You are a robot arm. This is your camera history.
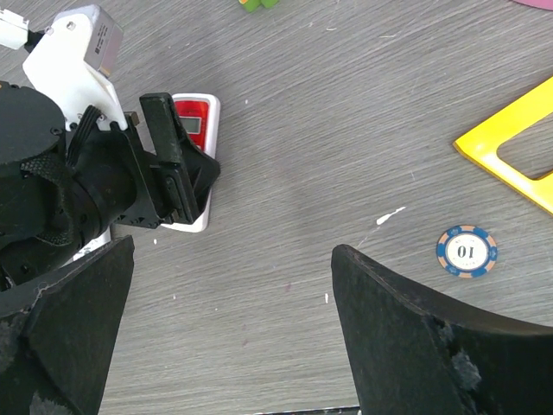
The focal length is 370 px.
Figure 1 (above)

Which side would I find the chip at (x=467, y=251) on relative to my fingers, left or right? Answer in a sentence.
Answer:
To bring the tool in line with the chip at (x=467, y=251), nudge it right.
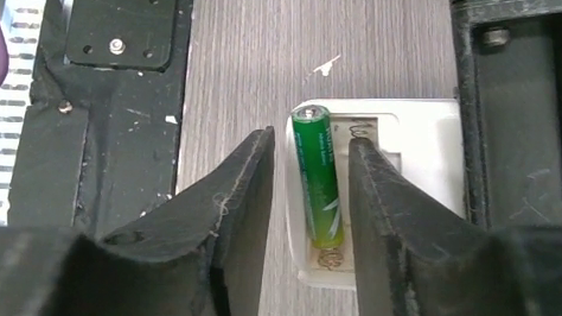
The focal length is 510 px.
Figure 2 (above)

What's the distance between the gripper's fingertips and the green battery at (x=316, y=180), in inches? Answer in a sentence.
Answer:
Measured from the fingertips, the green battery at (x=316, y=180) is 0.5 inches away.
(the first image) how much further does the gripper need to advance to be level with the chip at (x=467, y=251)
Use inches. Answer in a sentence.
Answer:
The gripper's remaining advance to be level with the chip at (x=467, y=251) is 2.9 inches.
